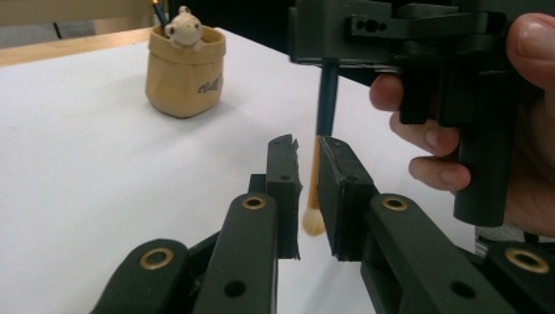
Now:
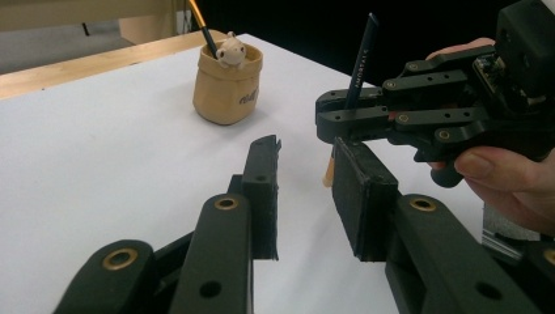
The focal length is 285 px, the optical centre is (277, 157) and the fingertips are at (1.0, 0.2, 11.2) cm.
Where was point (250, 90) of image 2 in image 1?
[211, 78]
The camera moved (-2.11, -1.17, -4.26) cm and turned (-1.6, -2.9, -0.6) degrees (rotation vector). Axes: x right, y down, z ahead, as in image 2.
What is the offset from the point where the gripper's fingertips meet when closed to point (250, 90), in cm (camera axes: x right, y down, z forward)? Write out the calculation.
Match in image 1: (211, 78)
Lens distortion: small
Without the rotation = (211, 78) rotated by (1.6, 2.9, 0.6) degrees = (226, 70)
Shift in x = 226 - 250 = -24 px
Pixels from centre = 226 - 277 = -51 px
Depth = (focal length * move right - pixels from centre * move ahead) / shift = (285 * (-2.11) - (-51) * (-4.26)) / (-24) = (-601.35 - 217.26) / (-24) = -818.61 / (-24) = 34.1 cm
Right of the camera = (x - centre x) * depth / focal length = (250 - 277) * 34.1 / 285 = -3.2 cm
Down from the camera = (y - centre y) * depth / focal length = (90 - 157) * 34.1 / 285 = -8.0 cm
Offset = (right, down, depth) - fingertips = (-3.2, -8.0, 34.1) - (1.0, 0.2, 11.2) = (-4.2, -8.2, 22.9) cm
Between the fingers? no
